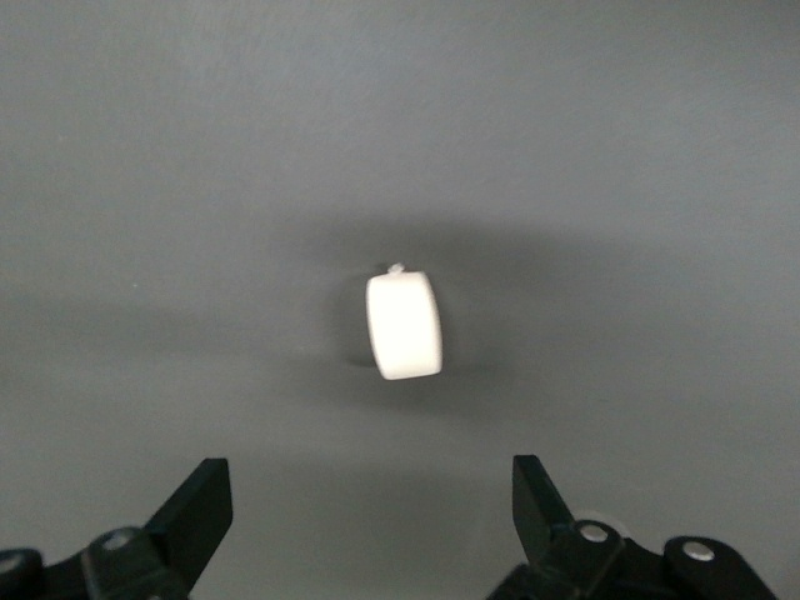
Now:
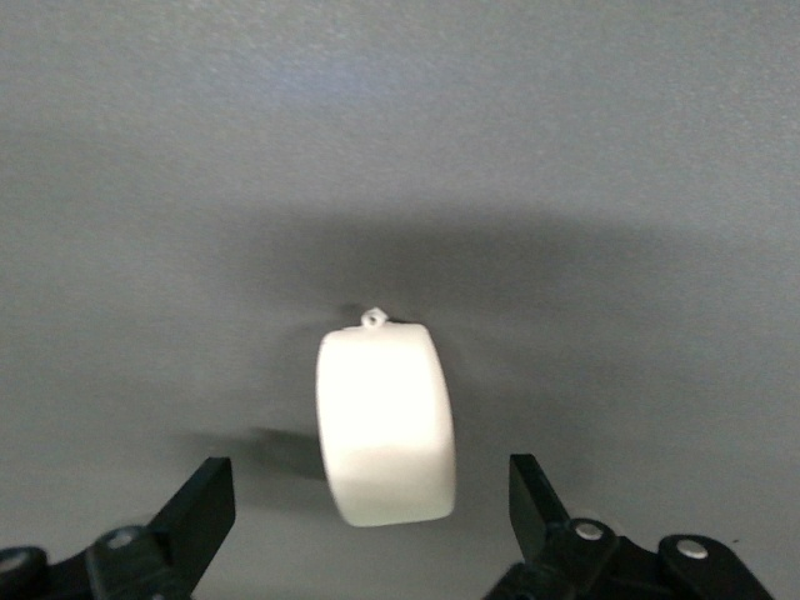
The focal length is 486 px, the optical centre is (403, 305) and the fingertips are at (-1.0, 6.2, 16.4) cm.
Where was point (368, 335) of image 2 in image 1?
[392, 279]
